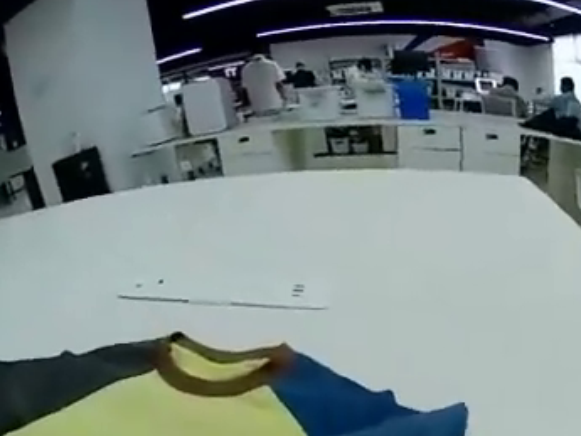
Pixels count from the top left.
In this image, the depth of the surface at 128,367 is roughly 0.30 m.
Measured from the camera, the closer of the surface at 440,31 and the surface at 415,142 is the surface at 415,142.
The distance from the camera to the surface at 512,88 exceeds that to the surface at 430,207 by 2.48 m.
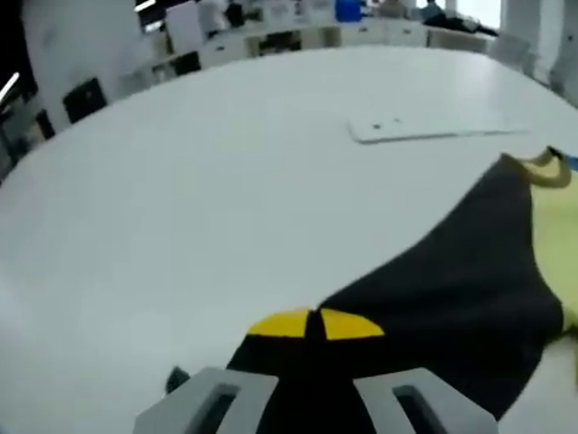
In this image, the depth of the surface at 263,250 is roughly 0.19 m.
Measured from the camera, the closer of the surface at 511,112 and the surface at 145,100 is the surface at 511,112.
The distance from the camera to the surface at 180,31 exceeds that to the surface at 221,228 by 1.34 m.
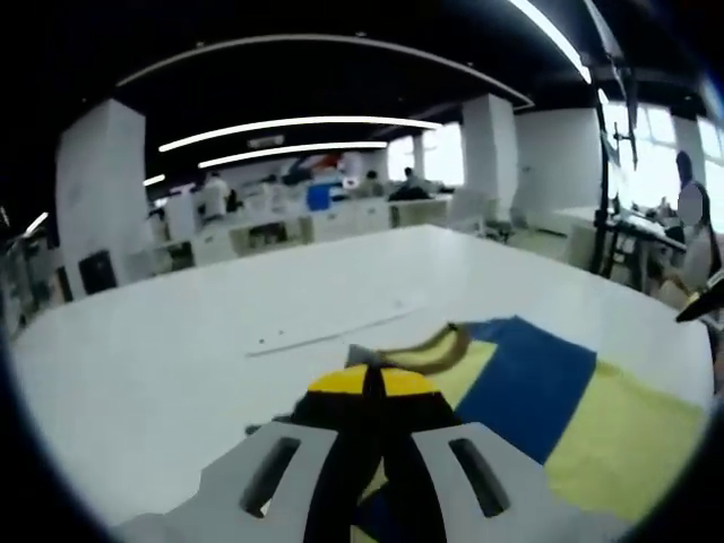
In this image, the depth of the surface at 421,121 is roughly 4.82 m.
Measured from the camera, the closer of the surface at 569,341 and the surface at 406,256 is the surface at 569,341.
The distance from the camera to the surface at 382,216 exceeds that to the surface at 272,192 by 0.43 m.
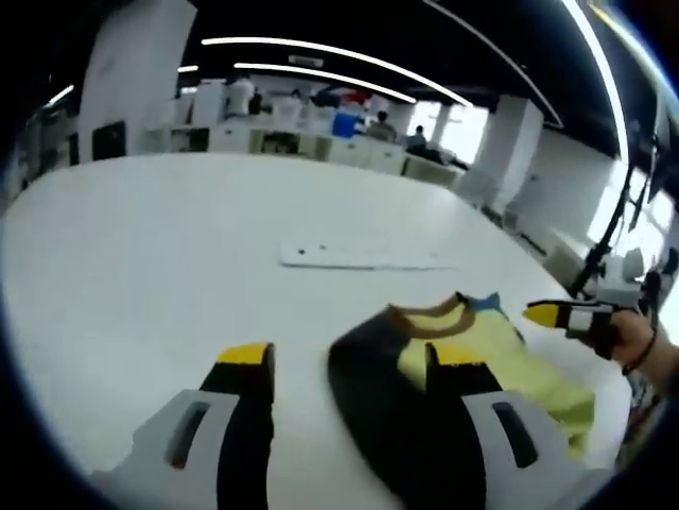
In this image, the depth of the surface at 485,91 is roughly 2.83 m.
Measured from the camera, the closer of the surface at 509,135 and the surface at 250,272 is the surface at 250,272.
The distance from the camera to the surface at 233,90 exceeds that to the surface at 377,220 by 2.56 m.
